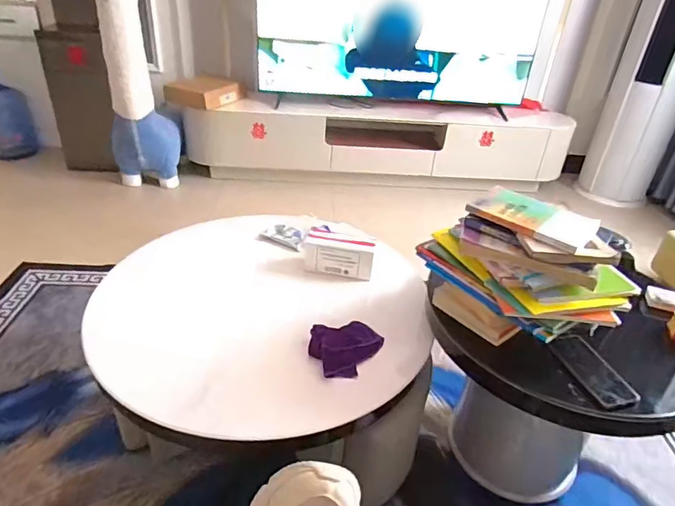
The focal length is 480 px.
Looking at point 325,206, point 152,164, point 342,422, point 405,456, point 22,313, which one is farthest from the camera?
point 325,206

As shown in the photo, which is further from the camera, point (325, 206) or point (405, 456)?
point (325, 206)

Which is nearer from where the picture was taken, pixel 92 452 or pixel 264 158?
pixel 92 452

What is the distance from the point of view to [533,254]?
31.64 inches

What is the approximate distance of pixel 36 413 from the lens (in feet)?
4.270

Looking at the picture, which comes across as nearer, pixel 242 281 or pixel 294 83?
pixel 242 281

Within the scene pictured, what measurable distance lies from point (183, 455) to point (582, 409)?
90.4 cm

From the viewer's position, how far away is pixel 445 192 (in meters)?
2.556

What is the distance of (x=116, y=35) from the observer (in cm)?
201.1

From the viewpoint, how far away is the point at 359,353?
0.929 metres

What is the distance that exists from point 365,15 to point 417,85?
447mm

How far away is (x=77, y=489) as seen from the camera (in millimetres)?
1125

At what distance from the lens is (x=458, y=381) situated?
57.01 inches

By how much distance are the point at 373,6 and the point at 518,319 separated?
197.1cm

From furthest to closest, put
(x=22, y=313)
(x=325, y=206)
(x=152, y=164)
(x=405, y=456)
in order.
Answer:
(x=325, y=206)
(x=152, y=164)
(x=22, y=313)
(x=405, y=456)

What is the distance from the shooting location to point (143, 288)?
46.24 inches

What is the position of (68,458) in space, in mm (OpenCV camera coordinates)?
(-676, 517, 1194)

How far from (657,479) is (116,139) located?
8.513 ft

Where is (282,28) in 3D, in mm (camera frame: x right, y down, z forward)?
(-274, -1120, 2367)

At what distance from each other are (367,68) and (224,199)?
3.447 ft

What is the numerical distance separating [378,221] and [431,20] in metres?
1.044

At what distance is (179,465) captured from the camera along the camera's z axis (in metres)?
1.152

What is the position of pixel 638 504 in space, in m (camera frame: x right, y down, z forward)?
(0.781, 0.652, 1.235)
